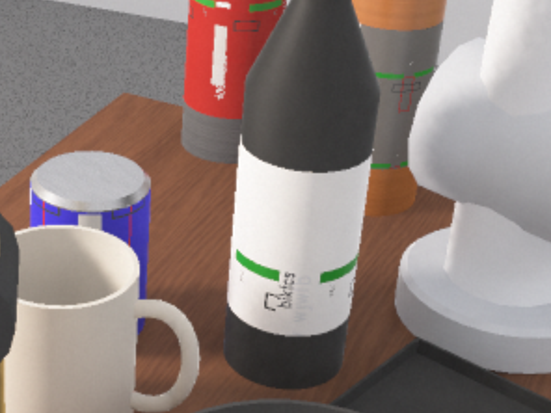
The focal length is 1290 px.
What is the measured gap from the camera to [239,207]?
76.2cm

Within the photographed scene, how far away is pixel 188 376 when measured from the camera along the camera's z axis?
709 mm

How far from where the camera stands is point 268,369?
2.591 ft

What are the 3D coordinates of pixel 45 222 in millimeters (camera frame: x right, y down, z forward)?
(-137, 9, 765)

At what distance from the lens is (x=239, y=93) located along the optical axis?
1022 mm

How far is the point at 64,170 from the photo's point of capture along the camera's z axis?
78.6cm

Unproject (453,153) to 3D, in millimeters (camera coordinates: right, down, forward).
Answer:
(106, -32, 802)

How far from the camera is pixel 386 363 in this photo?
0.807 m

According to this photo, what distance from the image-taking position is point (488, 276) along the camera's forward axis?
832 millimetres

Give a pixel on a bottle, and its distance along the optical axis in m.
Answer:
[304, 162], 0.720 m

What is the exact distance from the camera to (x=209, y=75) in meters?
1.018
